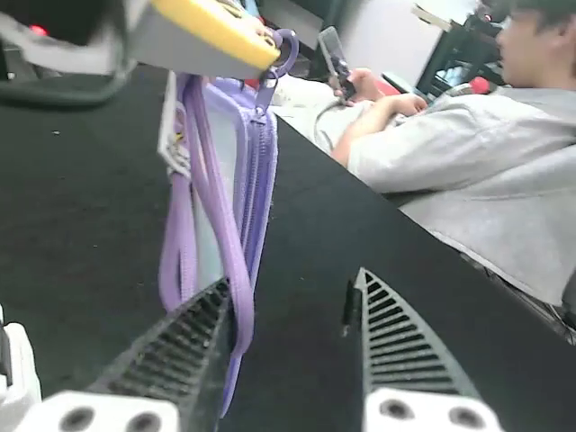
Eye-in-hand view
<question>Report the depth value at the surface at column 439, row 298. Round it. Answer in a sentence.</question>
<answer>In this image, the depth of the surface at column 439, row 298 is roughly 48 centimetres.</answer>
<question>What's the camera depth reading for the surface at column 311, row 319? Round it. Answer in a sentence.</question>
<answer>From the lens, the surface at column 311, row 319 is about 43 centimetres away.</answer>
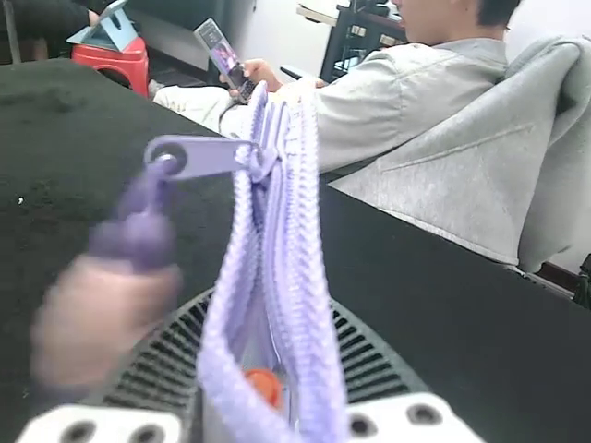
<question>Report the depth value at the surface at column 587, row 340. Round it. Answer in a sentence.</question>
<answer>In this image, the depth of the surface at column 587, row 340 is roughly 37 centimetres.</answer>
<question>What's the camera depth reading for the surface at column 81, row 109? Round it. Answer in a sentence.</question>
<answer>From the lens, the surface at column 81, row 109 is about 53 centimetres away.</answer>
